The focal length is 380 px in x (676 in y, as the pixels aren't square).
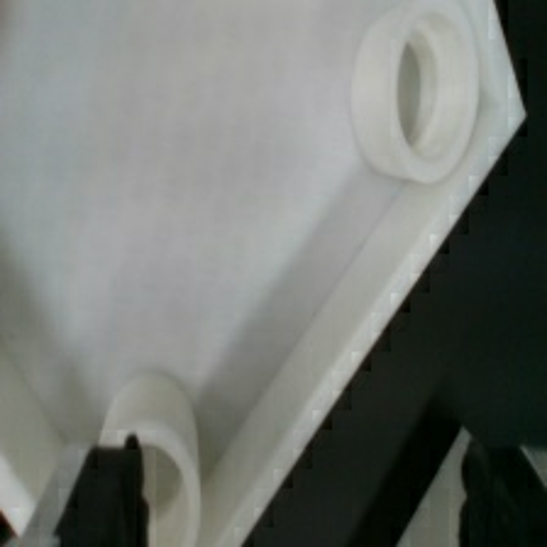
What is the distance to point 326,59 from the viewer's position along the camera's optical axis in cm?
13.3

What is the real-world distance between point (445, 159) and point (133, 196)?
98 millimetres

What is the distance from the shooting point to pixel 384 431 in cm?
16.3

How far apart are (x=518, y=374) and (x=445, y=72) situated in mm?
100

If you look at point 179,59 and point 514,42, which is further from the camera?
point 514,42

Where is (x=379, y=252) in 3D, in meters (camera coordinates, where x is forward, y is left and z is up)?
(0.133, -0.035, 0.003)

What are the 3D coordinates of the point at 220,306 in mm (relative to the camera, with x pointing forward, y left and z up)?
(135, 20, -7)

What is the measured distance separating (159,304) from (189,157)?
0.029 metres

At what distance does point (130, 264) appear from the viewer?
12.5 cm

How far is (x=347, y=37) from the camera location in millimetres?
134

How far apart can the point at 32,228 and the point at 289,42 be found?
0.086m

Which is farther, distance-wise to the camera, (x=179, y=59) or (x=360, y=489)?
(x=360, y=489)

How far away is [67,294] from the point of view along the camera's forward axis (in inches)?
4.77

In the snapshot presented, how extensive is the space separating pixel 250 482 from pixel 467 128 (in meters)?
0.092

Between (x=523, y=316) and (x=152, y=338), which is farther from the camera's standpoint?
(x=523, y=316)

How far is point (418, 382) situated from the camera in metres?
0.165

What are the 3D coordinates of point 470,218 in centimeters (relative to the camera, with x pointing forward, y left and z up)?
(16.3, -8.1, 1.2)

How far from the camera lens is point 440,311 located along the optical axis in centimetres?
16.4

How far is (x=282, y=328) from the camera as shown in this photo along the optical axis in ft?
0.465

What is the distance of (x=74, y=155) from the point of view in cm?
11.7

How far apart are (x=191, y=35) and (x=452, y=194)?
8.7 centimetres
